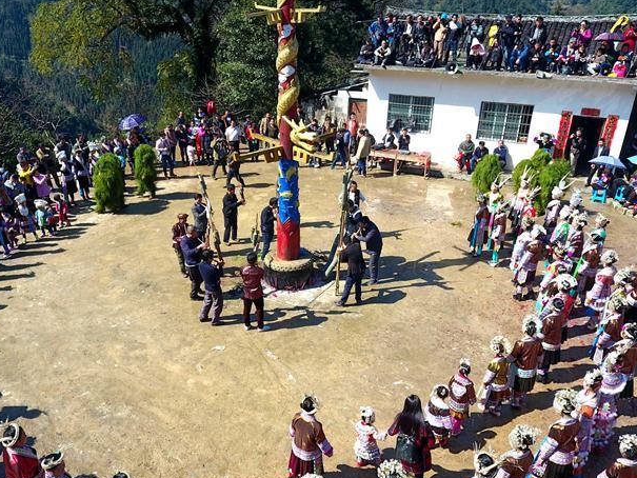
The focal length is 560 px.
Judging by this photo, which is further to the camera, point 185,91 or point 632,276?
point 185,91

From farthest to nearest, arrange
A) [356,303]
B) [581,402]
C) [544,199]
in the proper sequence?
[544,199] → [356,303] → [581,402]

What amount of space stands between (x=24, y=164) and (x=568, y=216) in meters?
14.6

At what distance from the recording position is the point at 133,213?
16.7m

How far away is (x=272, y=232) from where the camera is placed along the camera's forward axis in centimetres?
1308

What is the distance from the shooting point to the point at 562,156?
66.7ft

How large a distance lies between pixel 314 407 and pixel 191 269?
18.4 ft

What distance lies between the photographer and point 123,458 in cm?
767

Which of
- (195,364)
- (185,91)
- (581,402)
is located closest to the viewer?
(581,402)

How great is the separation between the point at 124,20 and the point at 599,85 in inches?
837

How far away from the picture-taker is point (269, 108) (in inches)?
1068

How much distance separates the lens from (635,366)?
9555 mm

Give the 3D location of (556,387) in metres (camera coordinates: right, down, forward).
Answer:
(4.03, 2.54, 9.54)

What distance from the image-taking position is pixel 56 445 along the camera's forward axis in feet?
25.8

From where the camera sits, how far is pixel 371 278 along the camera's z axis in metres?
12.8

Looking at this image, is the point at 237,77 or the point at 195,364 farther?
the point at 237,77

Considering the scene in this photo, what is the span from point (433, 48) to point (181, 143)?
33.1ft

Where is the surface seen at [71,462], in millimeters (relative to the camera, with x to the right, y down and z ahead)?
(-3489, 3153, 7565)

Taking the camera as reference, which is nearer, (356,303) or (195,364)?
(195,364)

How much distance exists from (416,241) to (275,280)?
4.68m

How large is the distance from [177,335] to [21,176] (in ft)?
27.0

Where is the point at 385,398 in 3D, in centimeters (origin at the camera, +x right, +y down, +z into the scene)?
(109, 260, 902)

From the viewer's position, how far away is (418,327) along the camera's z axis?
1109cm
